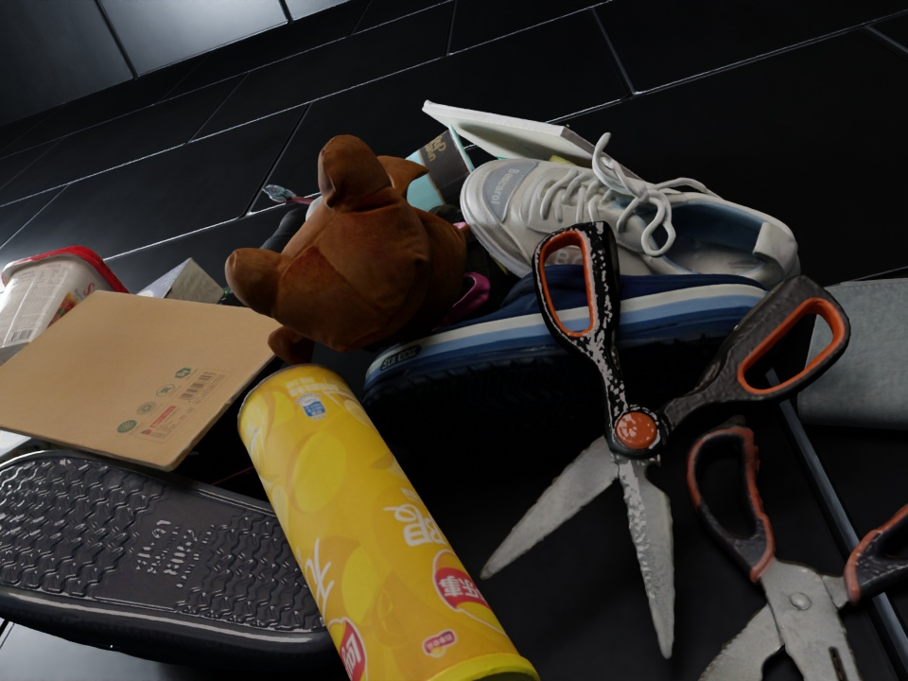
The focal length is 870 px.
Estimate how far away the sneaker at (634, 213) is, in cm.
56.3
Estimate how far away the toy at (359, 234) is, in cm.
54.3
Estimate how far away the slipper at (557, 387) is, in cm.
51.8
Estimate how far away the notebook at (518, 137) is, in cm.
76.9
